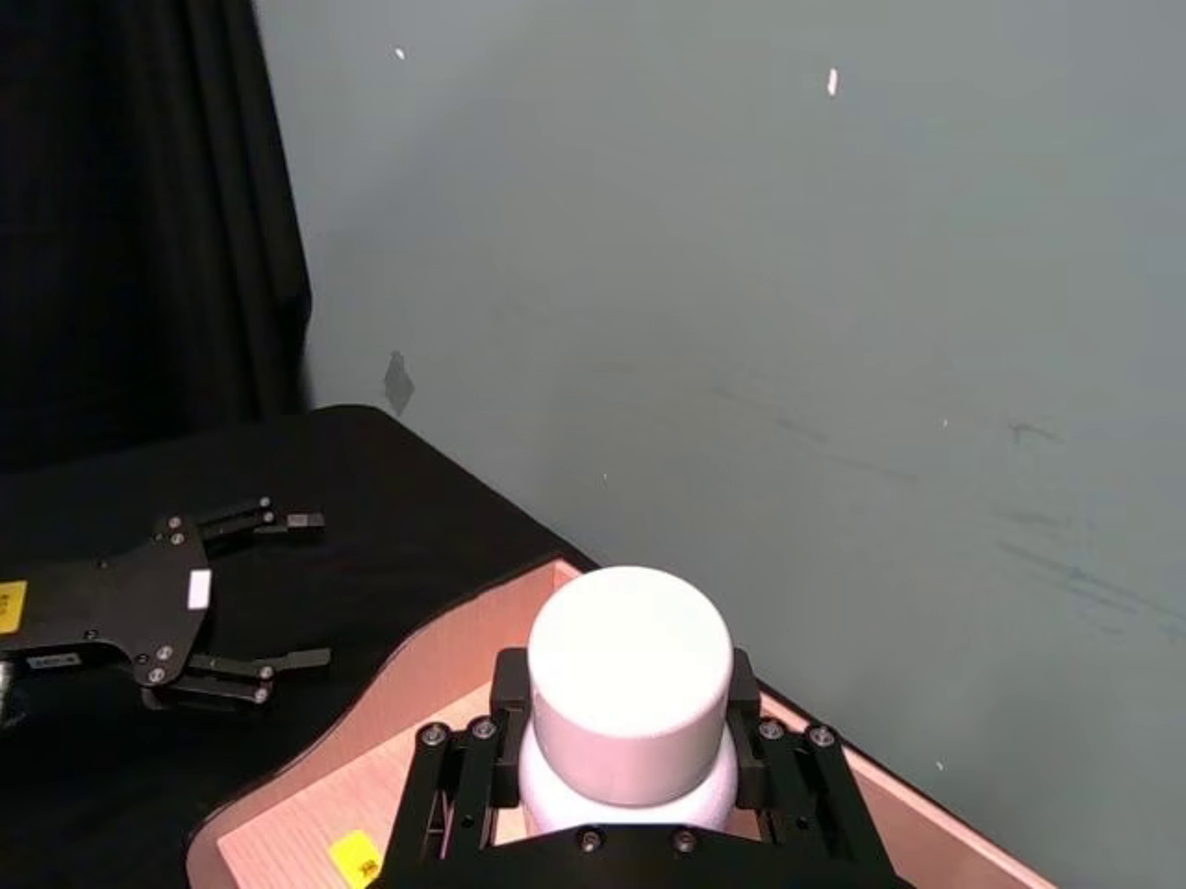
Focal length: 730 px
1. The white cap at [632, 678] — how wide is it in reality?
3.2 cm
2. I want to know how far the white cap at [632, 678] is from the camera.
11.9 cm
